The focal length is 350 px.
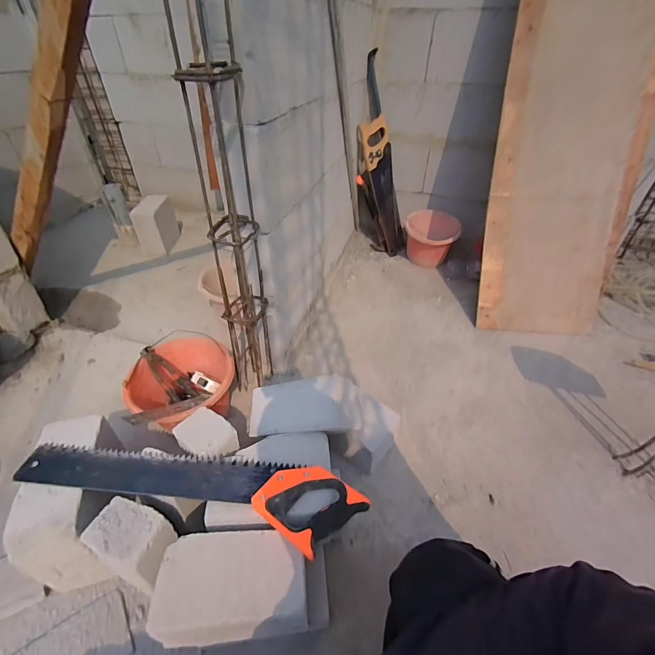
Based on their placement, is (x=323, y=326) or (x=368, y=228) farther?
(x=368, y=228)

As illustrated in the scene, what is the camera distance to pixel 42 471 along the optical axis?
56.8 cm

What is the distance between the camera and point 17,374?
0.998 m

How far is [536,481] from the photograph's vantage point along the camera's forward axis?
770 mm

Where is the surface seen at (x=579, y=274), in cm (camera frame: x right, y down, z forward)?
(80.2, -16.9, 110.3)

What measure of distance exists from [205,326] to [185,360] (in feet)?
1.016

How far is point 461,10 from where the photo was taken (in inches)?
45.90

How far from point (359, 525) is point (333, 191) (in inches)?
38.42

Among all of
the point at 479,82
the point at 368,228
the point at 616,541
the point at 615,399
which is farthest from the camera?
the point at 368,228

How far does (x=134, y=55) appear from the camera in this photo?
4.971 ft

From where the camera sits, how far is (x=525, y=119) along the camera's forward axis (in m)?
1.038

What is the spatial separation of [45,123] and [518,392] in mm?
1257

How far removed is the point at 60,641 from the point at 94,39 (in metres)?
2.068

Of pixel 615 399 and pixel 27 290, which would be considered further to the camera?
pixel 27 290

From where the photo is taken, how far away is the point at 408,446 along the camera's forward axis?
32.35 inches

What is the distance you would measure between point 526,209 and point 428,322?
0.459 meters

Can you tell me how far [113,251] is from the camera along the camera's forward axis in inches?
61.01

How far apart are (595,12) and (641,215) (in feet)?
2.697

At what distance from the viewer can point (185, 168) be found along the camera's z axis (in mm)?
1805

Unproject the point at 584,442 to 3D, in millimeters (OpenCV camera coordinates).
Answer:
(614, 274, 828)

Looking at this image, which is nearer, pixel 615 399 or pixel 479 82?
pixel 615 399

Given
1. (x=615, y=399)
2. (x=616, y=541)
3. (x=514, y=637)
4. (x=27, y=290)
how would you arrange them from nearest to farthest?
(x=514, y=637), (x=616, y=541), (x=615, y=399), (x=27, y=290)

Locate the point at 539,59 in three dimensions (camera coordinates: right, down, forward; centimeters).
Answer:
(60.9, -76.9, 99.5)
